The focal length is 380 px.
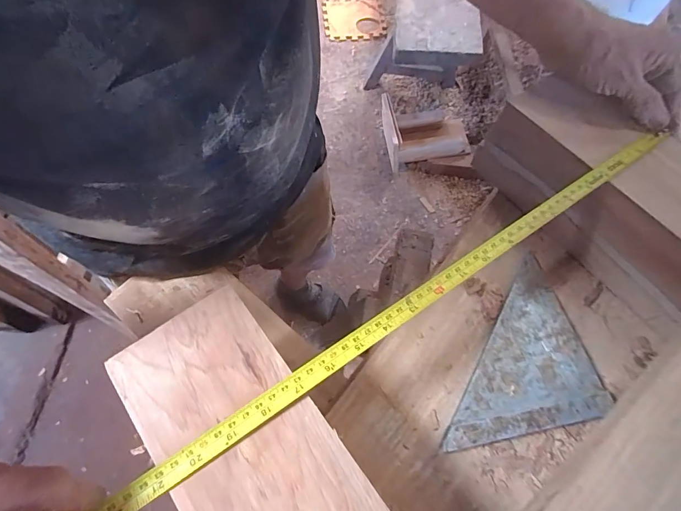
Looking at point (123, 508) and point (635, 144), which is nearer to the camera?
point (123, 508)

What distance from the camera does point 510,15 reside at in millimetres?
375

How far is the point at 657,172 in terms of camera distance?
39.1 centimetres

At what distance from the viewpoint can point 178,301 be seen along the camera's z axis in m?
0.437

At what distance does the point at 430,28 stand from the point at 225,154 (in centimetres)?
125.2

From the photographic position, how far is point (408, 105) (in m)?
1.639

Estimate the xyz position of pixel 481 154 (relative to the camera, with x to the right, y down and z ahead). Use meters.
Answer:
(0.164, -0.120, 0.471)

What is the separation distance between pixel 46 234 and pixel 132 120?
243 mm

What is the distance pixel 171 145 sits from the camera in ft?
0.725

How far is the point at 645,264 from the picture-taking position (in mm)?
391

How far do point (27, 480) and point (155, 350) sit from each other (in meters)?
0.095

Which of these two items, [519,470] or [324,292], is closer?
[519,470]

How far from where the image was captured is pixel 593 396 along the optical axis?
1.215ft

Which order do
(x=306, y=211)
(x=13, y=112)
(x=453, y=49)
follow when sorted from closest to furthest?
1. (x=13, y=112)
2. (x=306, y=211)
3. (x=453, y=49)

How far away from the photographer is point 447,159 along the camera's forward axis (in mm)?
1451

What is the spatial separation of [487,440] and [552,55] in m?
0.354

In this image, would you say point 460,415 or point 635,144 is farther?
point 635,144

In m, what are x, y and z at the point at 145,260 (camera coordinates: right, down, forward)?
(-0.218, 0.005, 0.411)

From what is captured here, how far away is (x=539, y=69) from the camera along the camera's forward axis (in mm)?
1490

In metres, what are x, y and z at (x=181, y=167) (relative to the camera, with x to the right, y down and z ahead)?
(-0.099, -0.055, 0.231)

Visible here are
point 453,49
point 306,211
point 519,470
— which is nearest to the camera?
point 519,470

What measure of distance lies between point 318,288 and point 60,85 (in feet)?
3.572

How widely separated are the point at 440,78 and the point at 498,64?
21.9 centimetres
